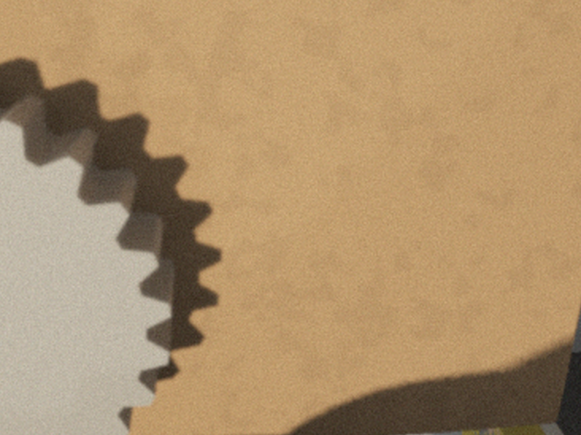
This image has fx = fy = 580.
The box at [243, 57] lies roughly eight centimetres from the fingertips.
